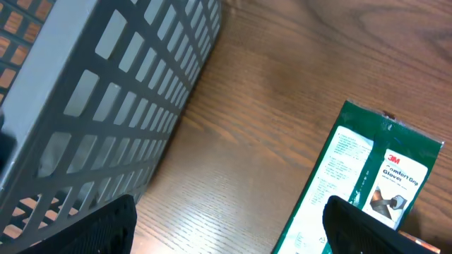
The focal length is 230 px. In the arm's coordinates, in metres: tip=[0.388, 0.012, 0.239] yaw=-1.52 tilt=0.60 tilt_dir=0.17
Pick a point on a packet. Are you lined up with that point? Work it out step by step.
Packet: pixel (376, 161)
Going straight down, the gripper lands at: (240, 173)
Gap right in the picture: about 0.185 m
Gap up in the picture: about 0.019 m
Picture right, in the arm's axes = (cos(yaw), sin(yaw)) = (cos(-1.52), sin(-1.52)) = (0.051, -0.999)
Picture up, in the arm's axes = (-sin(yaw), cos(yaw)) = (0.999, 0.051)
Move = gap right * picture right + gap up * picture up = 0.185 * (0.051, -0.999) + 0.019 * (0.999, 0.051) = (0.028, -0.184) m
New position = tip + move = (0.388, 0.012) + (0.028, -0.184) = (0.416, -0.172) m
Distance to move = sqrt(0.028^2 + (-0.184)^2) = 0.186 m
Lined up (within 0.02 m)? 0.186 >= 0.02, so no
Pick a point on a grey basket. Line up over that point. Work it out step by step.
Grey basket: pixel (102, 85)
Going straight down, the gripper lands at: (240, 173)
Gap right in the picture: about -0.075 m
Gap up in the picture: about 0.062 m
Picture right, in the arm's axes = (cos(yaw), sin(yaw)) = (cos(-1.52), sin(-1.52)) = (0.051, -0.999)
Picture up, in the arm's axes = (-sin(yaw), cos(yaw)) = (0.999, 0.051)
Move = gap right * picture right + gap up * picture up = -0.075 * (0.051, -0.999) + 0.062 * (0.999, 0.051) = (0.058, 0.078) m
New position = tip + move = (0.388, 0.012) + (0.058, 0.078) = (0.446, 0.090) m
Distance to move = sqrt(0.058^2 + 0.078^2) = 0.097 m
Lined up before the move (within 0.02 m)? 0.097 >= 0.02, so no
